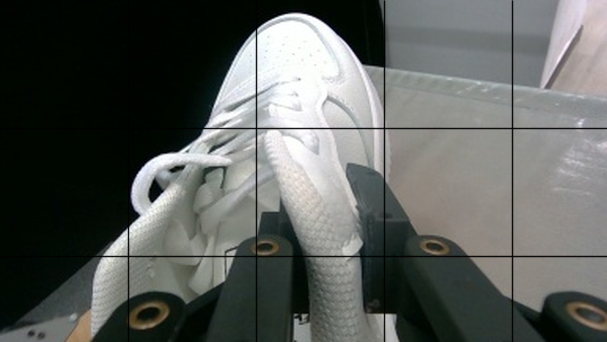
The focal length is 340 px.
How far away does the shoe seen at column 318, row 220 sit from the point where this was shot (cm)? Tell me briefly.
About 7.8 centimetres.

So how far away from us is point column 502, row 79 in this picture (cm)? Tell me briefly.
About 156.5 centimetres.

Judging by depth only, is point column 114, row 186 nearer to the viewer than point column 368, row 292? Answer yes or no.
no

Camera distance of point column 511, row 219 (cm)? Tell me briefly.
Point column 511, row 219 sits about 22.8 centimetres away.

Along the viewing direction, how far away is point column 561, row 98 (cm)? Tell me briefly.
Around 29.4 centimetres.

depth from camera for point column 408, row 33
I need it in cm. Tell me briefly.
I'd say 170.8 centimetres.

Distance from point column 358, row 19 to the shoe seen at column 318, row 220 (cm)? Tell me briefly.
They're about 142.1 centimetres apart.

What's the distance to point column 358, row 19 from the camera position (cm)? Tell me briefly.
134.4 centimetres from the camera.

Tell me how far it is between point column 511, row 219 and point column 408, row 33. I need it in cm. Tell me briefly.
I'd say 169.0 centimetres.

